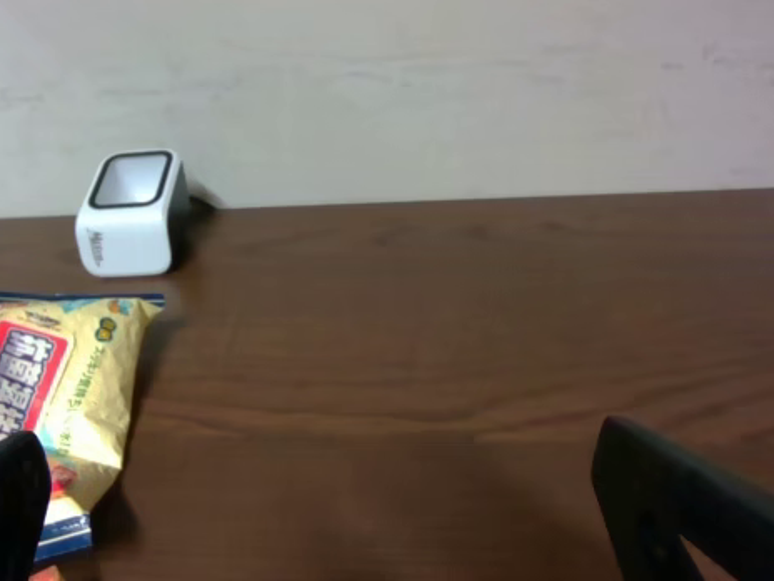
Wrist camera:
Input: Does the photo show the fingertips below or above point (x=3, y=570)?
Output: Above
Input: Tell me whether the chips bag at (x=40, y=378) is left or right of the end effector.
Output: Left
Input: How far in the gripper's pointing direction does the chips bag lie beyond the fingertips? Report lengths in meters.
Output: 0.199 meters
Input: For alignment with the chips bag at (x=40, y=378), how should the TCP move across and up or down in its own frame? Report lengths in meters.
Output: 0.164 meters to the left, then 0.120 meters down
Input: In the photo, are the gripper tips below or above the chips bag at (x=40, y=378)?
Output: Below
